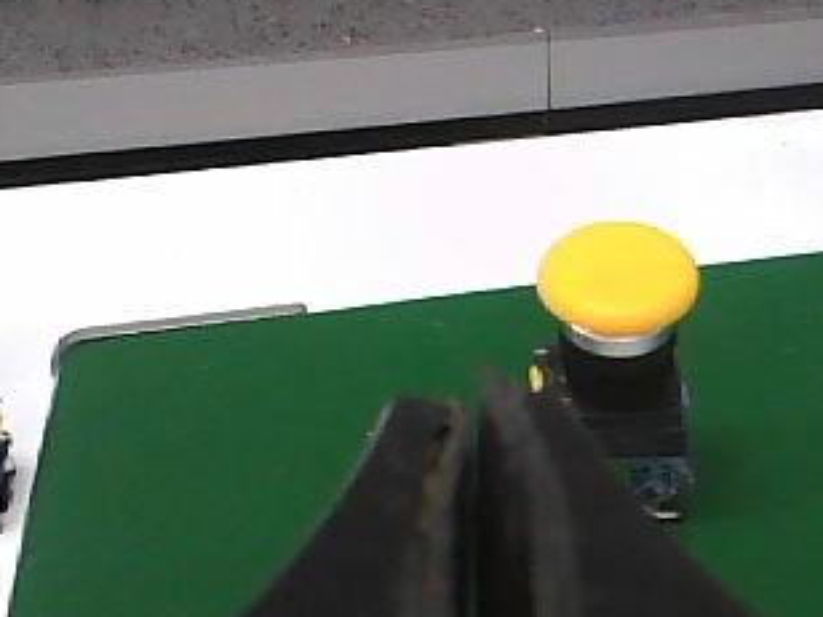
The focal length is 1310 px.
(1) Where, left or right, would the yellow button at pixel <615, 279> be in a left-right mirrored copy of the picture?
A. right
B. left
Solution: B.
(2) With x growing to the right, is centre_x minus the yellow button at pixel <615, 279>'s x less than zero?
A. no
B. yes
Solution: B.
